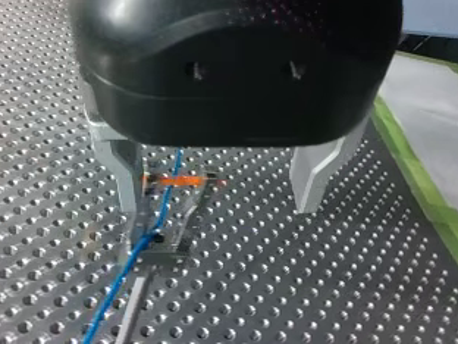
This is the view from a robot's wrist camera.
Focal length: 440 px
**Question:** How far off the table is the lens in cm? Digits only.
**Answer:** 28.2

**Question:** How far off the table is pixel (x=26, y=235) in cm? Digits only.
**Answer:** 0.0

